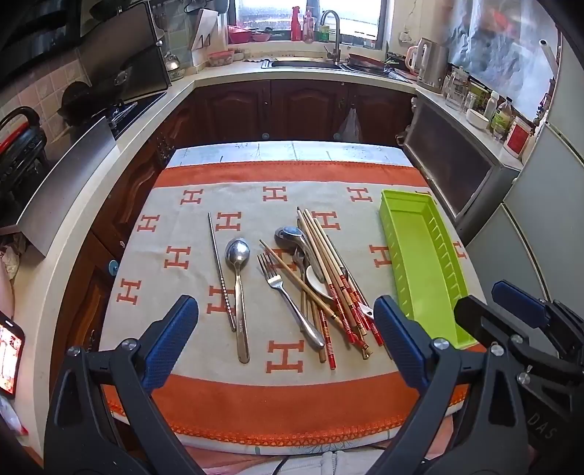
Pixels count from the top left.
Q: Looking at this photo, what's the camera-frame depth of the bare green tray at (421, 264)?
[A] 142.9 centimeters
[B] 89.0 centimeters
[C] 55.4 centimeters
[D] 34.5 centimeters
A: [D] 34.5 centimeters
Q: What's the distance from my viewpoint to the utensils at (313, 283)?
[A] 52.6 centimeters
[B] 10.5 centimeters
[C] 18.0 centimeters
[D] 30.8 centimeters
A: [D] 30.8 centimeters
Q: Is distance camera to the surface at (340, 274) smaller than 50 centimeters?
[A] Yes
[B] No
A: [A] Yes
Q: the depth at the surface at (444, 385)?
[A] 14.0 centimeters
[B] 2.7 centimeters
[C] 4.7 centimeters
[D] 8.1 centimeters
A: [C] 4.7 centimeters
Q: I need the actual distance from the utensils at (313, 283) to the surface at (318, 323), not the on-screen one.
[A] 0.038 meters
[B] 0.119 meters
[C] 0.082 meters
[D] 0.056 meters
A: [D] 0.056 meters
